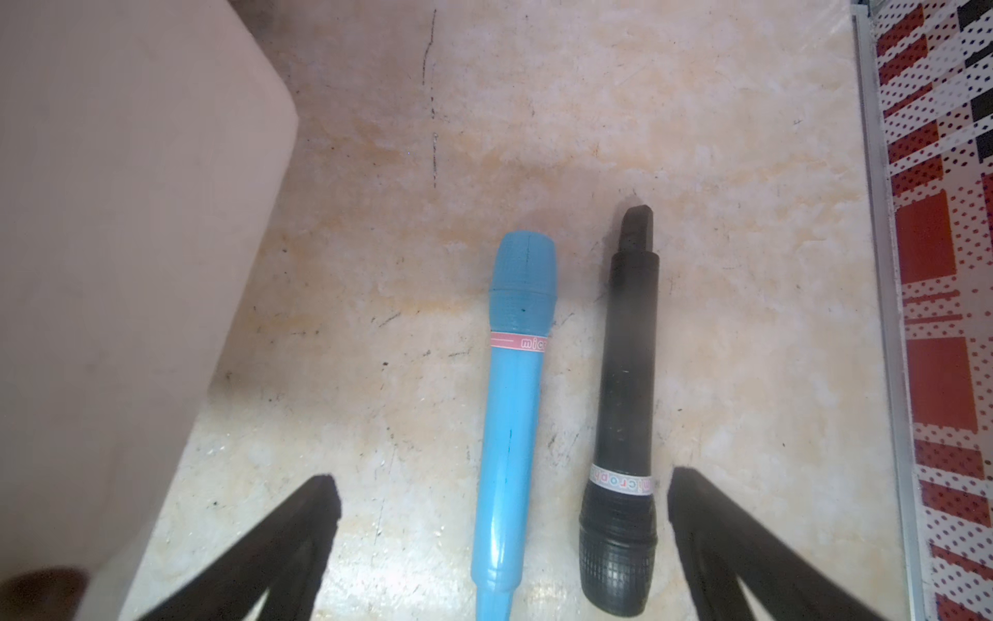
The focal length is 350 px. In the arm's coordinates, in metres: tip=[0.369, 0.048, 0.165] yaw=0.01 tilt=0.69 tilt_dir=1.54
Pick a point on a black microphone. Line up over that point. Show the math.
Black microphone: at (618, 540)
Spot straight below the gripper: (494, 443)
Error right in the image ≈ 0.070 m
Error up in the image ≈ -0.047 m
Image right, in the arm's axes = (cos(yaw), sin(yaw)) = (cos(0.01), sin(0.01)) = (1.000, 0.010)
Image up, in the arm's axes = (-sin(yaw), cos(yaw)) = (-0.010, 1.000)
Move = error right · image right + error up · image up = 0.070 · (1.000, 0.010) + (-0.047) · (-0.010, 1.000) = (0.070, -0.046) m
New position = tip + move = (0.369, 0.048) + (0.070, -0.046) = (0.439, 0.002) m
Distance to move = √(0.070² + (-0.046)²) = 0.084 m
Lined up before the move (within 0.02 m)? 0.084 ≥ 0.02, so no
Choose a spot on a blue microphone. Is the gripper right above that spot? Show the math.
Blue microphone: at (522, 292)
Spot straight below the gripper: (494, 443)
Error right in the image ≈ 0.016 m
Error up in the image ≈ 0.084 m
Image right, in the arm's axes = (cos(yaw), sin(yaw)) = (cos(0.01), sin(0.01)) = (1.000, 0.010)
Image up, in the arm's axes = (-sin(yaw), cos(yaw)) = (-0.010, 1.000)
Move = error right · image right + error up · image up = 0.016 · (1.000, 0.010) + 0.084 · (-0.010, 1.000) = (0.015, 0.084) m
New position = tip + move = (0.369, 0.048) + (0.015, 0.084) = (0.384, 0.132) m
Distance to move = √(0.015² + 0.084²) = 0.085 m
Lined up (within 0.02 m)? 0.085 ≥ 0.02, so no
